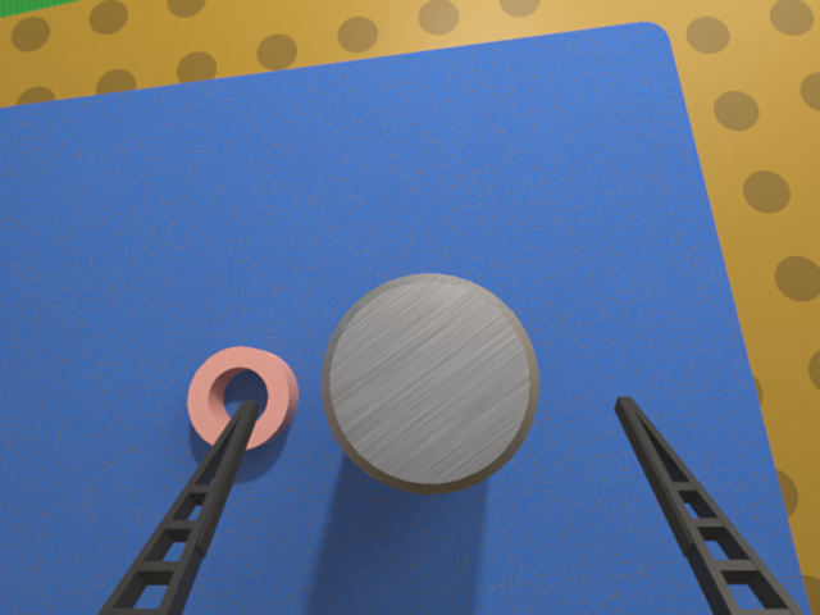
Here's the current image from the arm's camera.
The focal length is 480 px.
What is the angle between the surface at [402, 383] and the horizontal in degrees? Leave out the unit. 0
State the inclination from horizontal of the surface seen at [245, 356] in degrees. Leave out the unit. 0
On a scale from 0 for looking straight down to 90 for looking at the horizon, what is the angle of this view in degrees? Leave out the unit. 11
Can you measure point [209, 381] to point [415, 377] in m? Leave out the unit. 0.144
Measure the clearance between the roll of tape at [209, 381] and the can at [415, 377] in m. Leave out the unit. 0.036
